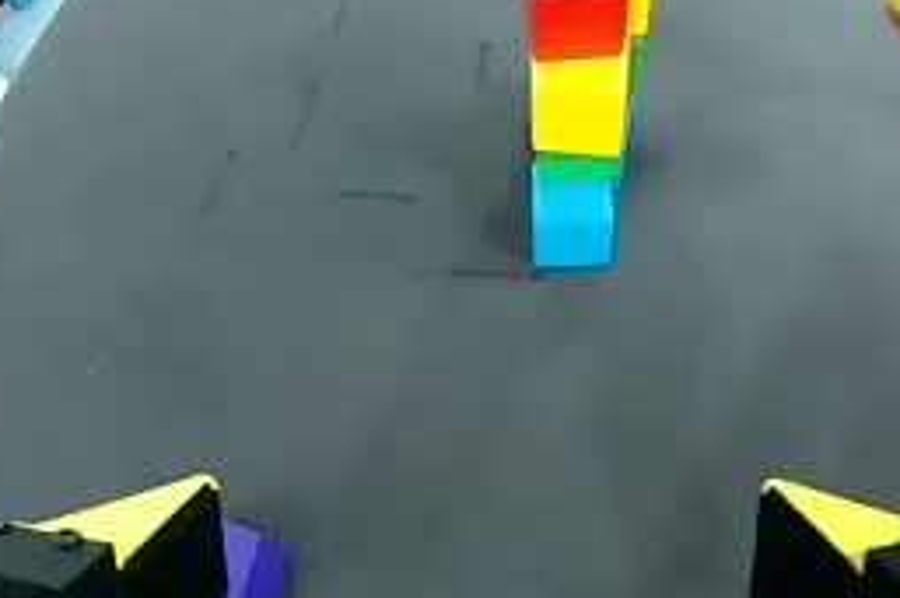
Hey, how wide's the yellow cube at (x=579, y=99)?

29 millimeters.

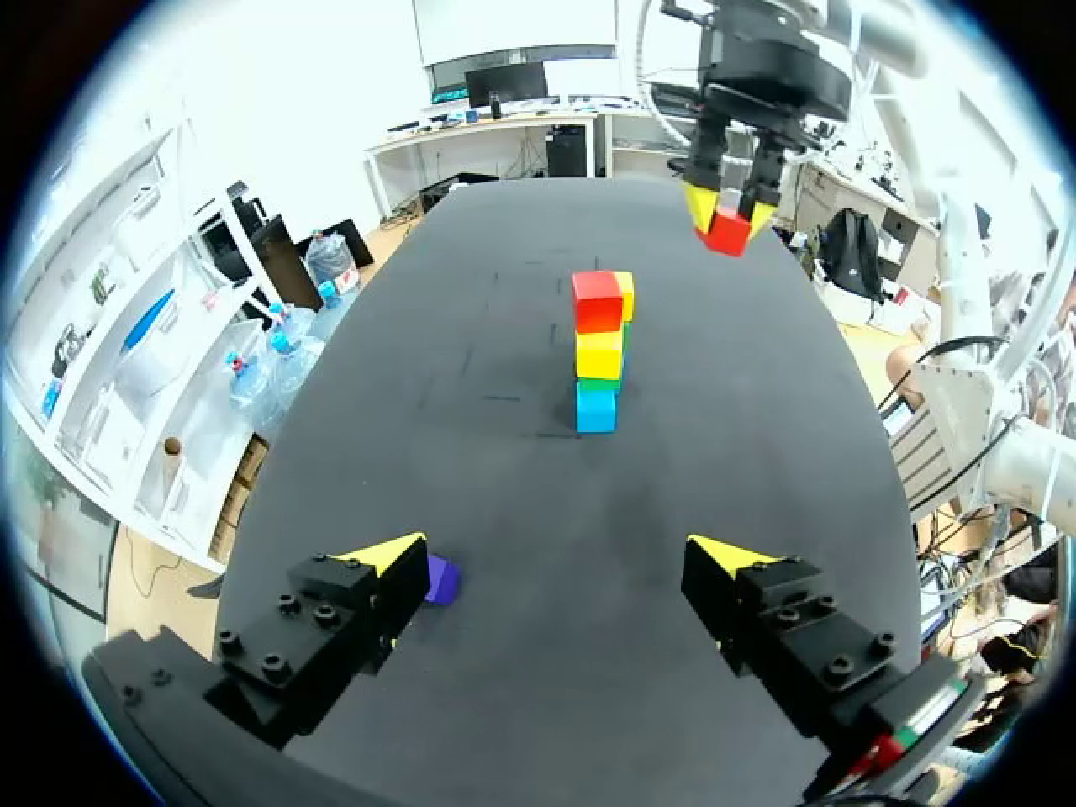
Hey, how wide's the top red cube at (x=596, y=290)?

31 millimeters.

